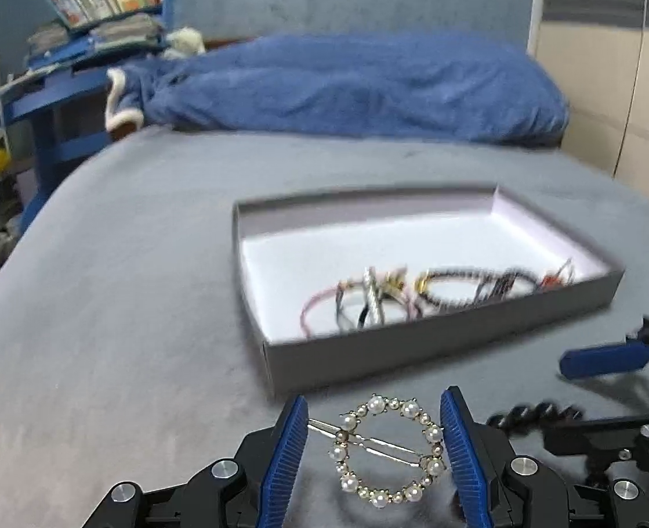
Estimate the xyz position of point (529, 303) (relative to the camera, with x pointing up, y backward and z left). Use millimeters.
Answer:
(-21, -190, -123)

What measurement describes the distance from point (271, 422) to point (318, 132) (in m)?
0.872

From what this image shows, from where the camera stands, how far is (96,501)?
0.109m

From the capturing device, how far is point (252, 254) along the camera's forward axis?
0.973 feet

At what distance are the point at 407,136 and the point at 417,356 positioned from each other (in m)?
0.860

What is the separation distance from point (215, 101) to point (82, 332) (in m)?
0.832

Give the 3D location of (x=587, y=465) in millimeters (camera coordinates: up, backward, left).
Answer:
(-94, -116, -125)

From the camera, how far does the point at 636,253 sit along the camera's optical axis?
1.116 feet

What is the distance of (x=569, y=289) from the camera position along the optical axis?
0.654 feet

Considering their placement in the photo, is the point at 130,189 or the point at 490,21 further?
the point at 490,21

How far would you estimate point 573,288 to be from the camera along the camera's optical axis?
0.659 ft

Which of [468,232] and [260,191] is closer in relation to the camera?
[468,232]

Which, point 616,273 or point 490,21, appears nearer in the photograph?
point 616,273

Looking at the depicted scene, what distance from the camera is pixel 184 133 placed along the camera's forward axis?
85.1 cm

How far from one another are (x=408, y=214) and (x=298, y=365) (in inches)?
9.52

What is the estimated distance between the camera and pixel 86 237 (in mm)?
338

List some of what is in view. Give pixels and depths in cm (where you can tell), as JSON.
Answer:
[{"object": "blue blanket", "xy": [353, 88], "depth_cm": 90.9}, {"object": "grey bed", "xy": [104, 306], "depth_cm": 23.4}, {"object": "cluttered blue shelf", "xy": [69, 74]}]

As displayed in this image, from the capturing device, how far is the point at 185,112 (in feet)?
2.798
